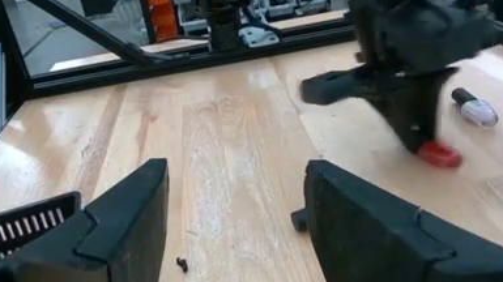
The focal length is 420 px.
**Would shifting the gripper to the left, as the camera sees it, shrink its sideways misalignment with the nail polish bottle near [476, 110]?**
no

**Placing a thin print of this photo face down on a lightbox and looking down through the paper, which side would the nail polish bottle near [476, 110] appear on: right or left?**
left

